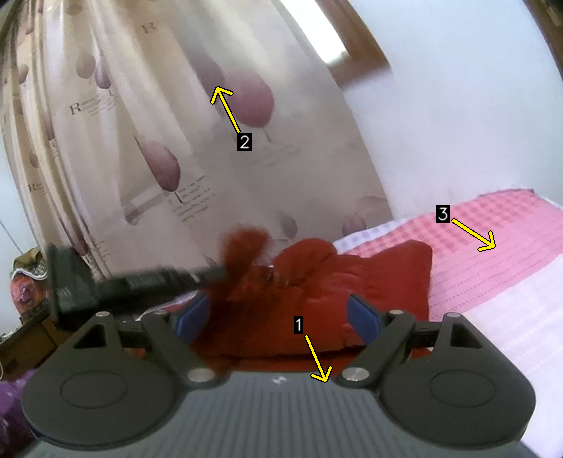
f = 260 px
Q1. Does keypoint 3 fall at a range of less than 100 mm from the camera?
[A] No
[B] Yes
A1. A

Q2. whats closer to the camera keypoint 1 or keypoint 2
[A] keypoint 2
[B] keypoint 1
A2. B

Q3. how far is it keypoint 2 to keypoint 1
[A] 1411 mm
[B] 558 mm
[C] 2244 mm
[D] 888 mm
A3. B

